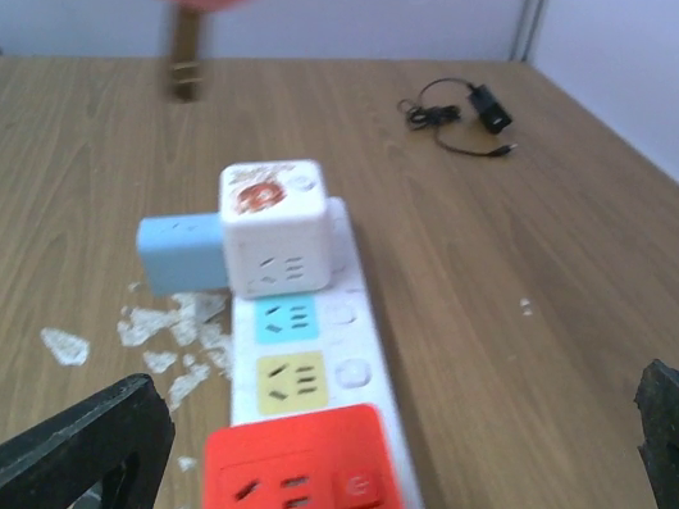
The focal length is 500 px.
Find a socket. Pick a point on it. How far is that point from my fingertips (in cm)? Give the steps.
Where the fingertips would meet: pixel (404, 401), depth ≈ 9.6 cm
Socket: pixel (292, 386), depth ≈ 24.6 cm
Ahead = object depth - fingertip depth = 24.6 - 9.6 = 15.0 cm
Right of the fingertips ≈ -5.4 cm
Down from the fingertips ≈ 4.5 cm
Straight-line distance = sqrt(ahead^2 + right^2 + down^2) = sqrt(15.0^2 + (-5.4)^2 + 4.5^2) = 16.6 cm
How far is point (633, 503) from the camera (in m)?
0.256
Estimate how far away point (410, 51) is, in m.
0.752
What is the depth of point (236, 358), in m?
0.256
